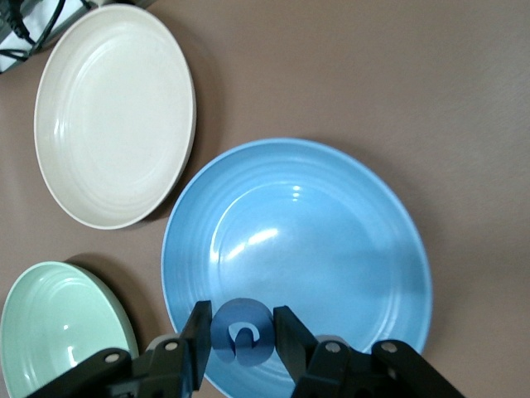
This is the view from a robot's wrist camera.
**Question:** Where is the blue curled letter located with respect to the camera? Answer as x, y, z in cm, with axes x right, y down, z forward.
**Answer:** (-0.7, 6.8, 14.2)

